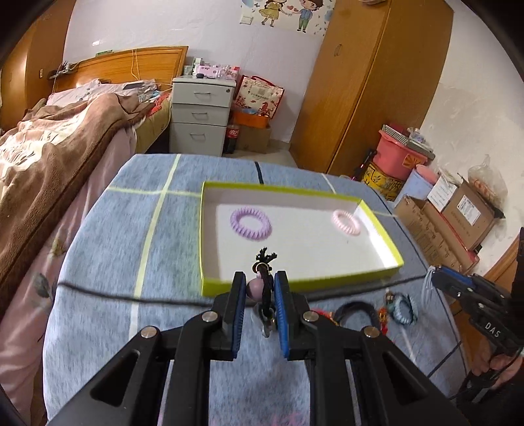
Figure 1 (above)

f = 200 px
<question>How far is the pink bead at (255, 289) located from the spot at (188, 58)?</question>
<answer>1762 millimeters</answer>
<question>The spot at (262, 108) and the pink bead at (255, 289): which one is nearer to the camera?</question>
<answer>the pink bead at (255, 289)</answer>
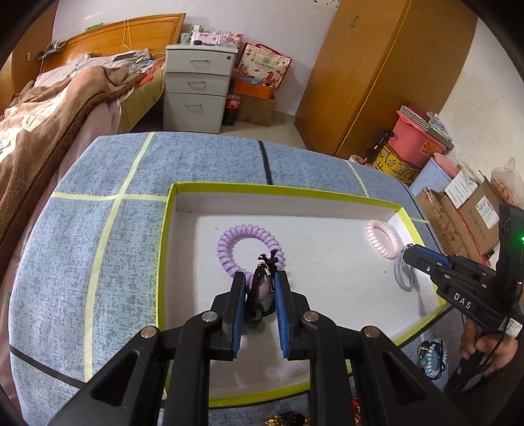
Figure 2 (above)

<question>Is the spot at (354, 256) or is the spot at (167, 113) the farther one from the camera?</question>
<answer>the spot at (167, 113)</answer>
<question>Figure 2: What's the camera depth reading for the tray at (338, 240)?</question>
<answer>195 millimeters</answer>
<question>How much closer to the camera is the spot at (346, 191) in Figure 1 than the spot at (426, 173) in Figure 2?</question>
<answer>300 millimeters</answer>
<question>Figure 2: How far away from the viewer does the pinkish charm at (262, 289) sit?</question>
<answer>118 millimeters</answer>
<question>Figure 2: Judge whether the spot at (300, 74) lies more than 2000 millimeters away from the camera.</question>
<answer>no</answer>
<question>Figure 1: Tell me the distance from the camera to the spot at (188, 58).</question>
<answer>1108 millimeters</answer>
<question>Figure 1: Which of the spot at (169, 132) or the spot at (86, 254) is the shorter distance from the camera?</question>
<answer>the spot at (86, 254)</answer>
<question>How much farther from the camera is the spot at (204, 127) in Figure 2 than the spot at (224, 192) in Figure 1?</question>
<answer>865 millimeters</answer>
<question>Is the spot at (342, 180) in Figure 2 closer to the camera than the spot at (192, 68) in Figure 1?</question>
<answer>yes</answer>
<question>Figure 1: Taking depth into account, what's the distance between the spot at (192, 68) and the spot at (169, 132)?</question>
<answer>598 millimeters</answer>
